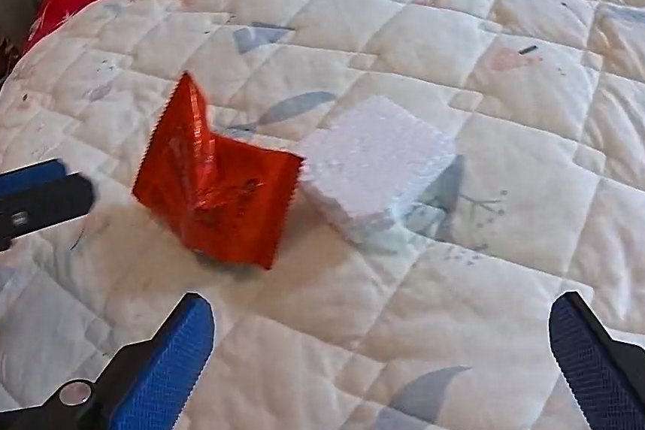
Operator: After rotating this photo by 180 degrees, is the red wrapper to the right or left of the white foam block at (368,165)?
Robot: right
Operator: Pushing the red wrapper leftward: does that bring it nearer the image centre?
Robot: no
